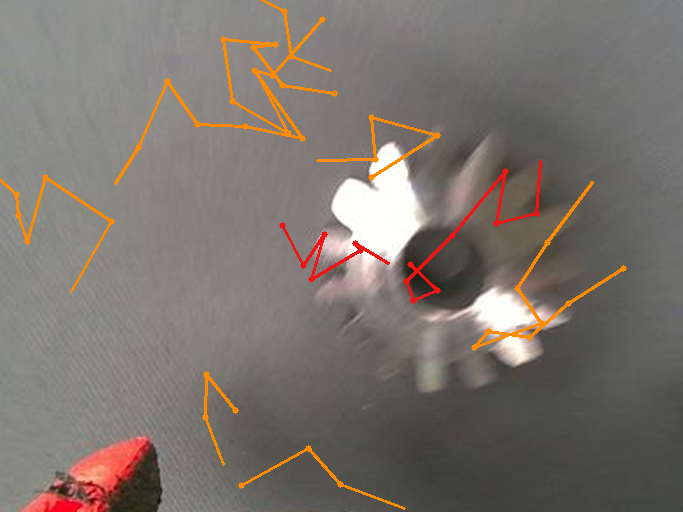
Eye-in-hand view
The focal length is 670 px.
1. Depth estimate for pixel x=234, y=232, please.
The camera is 13.2 centimeters from pixel x=234, y=232.
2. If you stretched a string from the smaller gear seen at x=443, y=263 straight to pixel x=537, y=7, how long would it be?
Somewhere around 4.9 centimeters.
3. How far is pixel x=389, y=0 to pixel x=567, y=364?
About 7.8 centimeters apart.
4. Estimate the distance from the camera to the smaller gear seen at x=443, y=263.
The camera is 12.6 centimeters from the smaller gear seen at x=443, y=263.
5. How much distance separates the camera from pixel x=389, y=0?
Estimated at 12.1 centimeters.
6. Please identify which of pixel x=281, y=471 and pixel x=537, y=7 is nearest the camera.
That would be pixel x=537, y=7.
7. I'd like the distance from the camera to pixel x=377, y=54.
About 12.3 centimeters.
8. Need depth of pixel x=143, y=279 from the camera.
Around 13.5 centimeters.
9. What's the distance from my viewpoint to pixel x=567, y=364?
Depth: 13.3 centimeters.
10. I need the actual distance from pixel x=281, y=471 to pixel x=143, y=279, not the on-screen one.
Around 5.0 centimeters.
